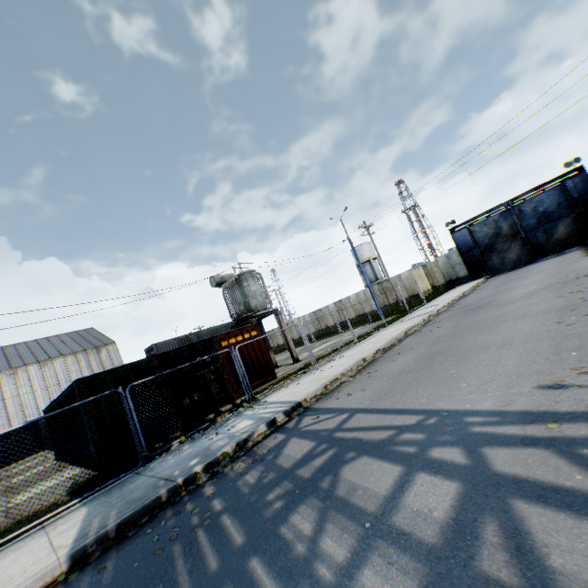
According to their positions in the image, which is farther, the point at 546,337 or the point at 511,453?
the point at 546,337

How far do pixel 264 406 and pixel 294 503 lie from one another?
5.81 meters

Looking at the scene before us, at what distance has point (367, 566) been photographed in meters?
2.50

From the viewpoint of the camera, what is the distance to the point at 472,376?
575 centimetres

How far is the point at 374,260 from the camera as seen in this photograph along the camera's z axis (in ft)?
182

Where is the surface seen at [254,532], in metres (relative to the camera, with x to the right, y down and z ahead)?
(-0.47, 2.89, 3.56)

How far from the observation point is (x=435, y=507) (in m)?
2.85

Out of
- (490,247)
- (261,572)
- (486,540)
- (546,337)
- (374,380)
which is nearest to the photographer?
(486,540)

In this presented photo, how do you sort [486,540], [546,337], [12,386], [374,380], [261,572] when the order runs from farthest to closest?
[12,386], [374,380], [546,337], [261,572], [486,540]

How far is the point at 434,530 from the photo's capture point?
2596mm

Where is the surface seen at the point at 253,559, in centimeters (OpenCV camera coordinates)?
(-43, 281, 312)

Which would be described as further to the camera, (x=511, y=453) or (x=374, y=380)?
(x=374, y=380)

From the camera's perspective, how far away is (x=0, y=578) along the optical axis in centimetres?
455

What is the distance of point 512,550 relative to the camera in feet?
7.09

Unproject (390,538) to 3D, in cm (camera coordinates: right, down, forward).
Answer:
(88, 224, 269)

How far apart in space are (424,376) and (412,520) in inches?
178

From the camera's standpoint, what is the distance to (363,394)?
24.1 feet

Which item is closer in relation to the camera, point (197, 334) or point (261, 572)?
point (261, 572)

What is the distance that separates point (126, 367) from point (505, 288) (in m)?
19.0

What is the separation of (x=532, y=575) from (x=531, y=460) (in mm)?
1310

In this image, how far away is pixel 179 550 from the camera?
149 inches

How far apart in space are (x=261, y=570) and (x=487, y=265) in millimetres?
34440

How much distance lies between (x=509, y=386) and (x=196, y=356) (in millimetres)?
10951
